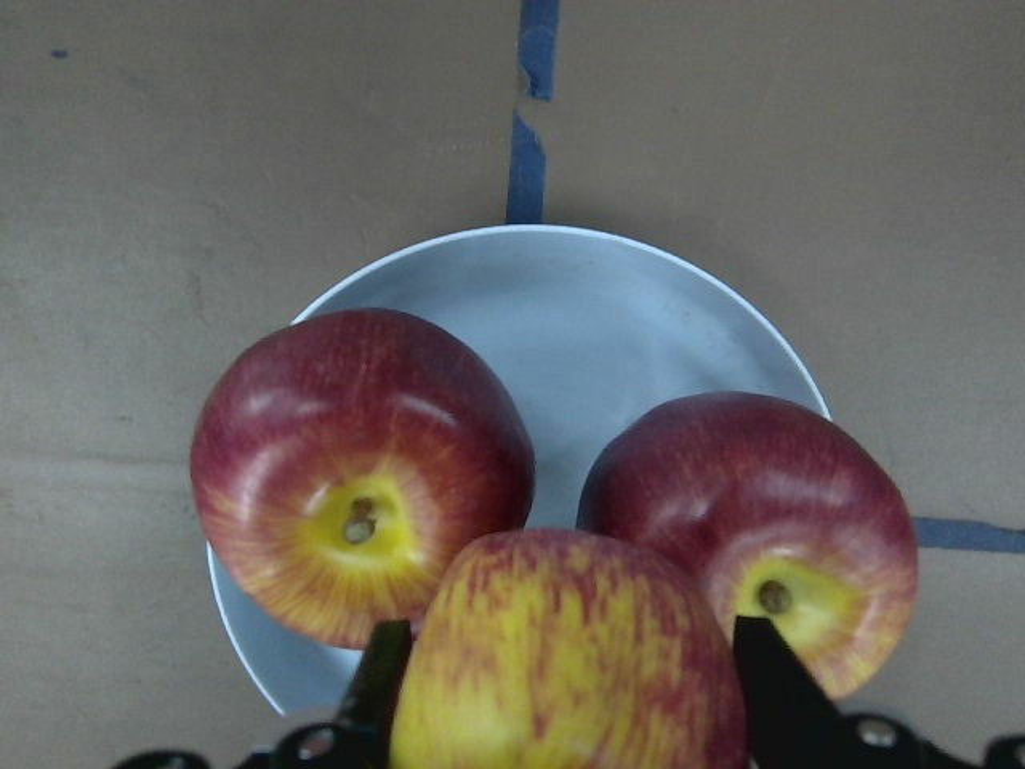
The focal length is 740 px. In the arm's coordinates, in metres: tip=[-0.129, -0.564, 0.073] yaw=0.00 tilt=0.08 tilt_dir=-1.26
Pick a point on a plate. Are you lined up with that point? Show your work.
Plate: at (599, 327)
Spot straight below the gripper: (551, 538)
Gap right in the image ~ 0.014 m
Gap up in the image ~ 0.065 m
Image right, in the arm's axes = (cos(yaw), sin(yaw)) = (cos(0.00), sin(0.00)) = (1.000, 0.000)
Image up, in the arm's axes = (-sin(yaw), cos(yaw)) = (0.000, 1.000)
Move = gap right * image right + gap up * image up = 0.014 * (1.000, 0.000) + 0.065 * (0.000, 1.000) = (0.014, 0.065) m
New position = tip + move = (-0.129, -0.564) + (0.014, 0.065) = (-0.115, -0.499) m
Length of the move = sqrt(0.014**2 + 0.065**2) = 0.066 m
Lined up (within 0.02 m)? 0.066 >= 0.02, so no
